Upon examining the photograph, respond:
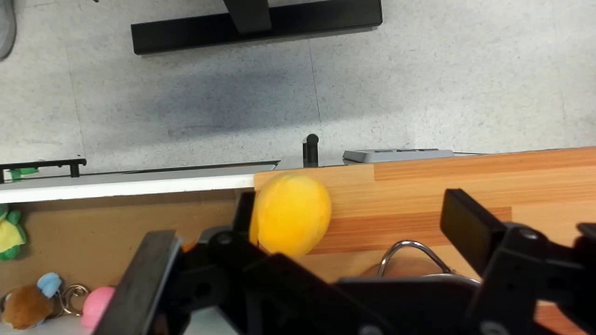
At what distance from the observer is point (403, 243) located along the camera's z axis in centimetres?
23.8

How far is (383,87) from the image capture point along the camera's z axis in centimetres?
82.4

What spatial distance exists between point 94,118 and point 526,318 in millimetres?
958

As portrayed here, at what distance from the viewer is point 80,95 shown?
33.09 inches

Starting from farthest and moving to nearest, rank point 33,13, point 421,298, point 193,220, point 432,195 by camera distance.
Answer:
point 33,13 > point 193,220 > point 432,195 > point 421,298

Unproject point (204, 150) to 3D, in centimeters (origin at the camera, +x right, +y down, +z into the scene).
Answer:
(-23.0, -4.3, 84.7)

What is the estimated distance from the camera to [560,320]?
0.300 metres

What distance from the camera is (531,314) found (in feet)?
0.249

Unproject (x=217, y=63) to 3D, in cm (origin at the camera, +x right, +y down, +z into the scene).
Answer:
(-19.4, -25.4, 83.0)

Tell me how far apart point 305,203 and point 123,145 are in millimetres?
753

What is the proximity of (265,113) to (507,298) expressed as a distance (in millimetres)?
783

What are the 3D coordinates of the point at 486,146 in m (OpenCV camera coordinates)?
(0.461, -0.051, 0.832)

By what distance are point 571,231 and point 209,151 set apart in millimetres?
721

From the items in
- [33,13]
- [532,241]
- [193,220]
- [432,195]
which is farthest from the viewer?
[33,13]

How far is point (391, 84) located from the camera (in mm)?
823

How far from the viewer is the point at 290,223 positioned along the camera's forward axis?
238 millimetres

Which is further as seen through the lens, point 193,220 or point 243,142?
point 243,142

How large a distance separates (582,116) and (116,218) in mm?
1015

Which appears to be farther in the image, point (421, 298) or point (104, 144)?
point (104, 144)

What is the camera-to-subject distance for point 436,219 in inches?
11.67

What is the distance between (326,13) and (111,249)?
668 mm

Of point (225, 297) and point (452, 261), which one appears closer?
point (225, 297)

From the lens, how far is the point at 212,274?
10.3 centimetres
